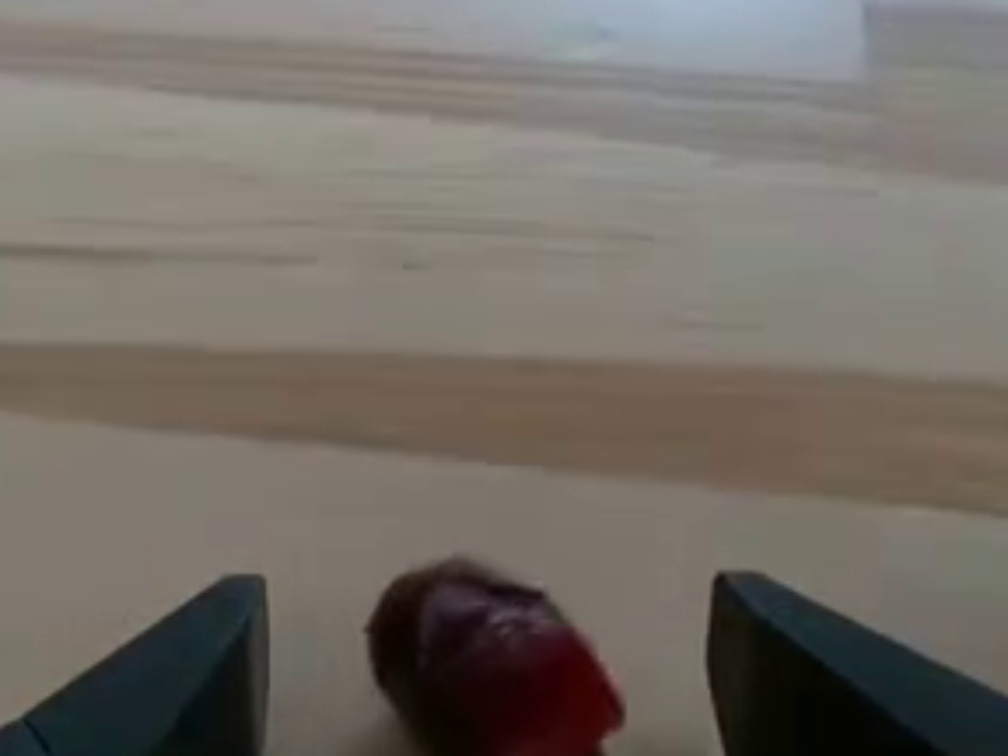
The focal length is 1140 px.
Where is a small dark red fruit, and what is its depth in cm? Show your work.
Location: (495, 684)
Endpoints: (422, 744), (556, 610)
Size in the image = sqrt((556 - 422)**2 + (744 - 610)**2) = 190 px
True size ~ 1.7 cm
Distance = focal length * true size / size in the image = 1140 * 1.7 / 190 = 10.2 cm
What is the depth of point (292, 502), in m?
0.12
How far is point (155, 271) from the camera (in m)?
0.13
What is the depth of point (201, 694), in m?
0.08
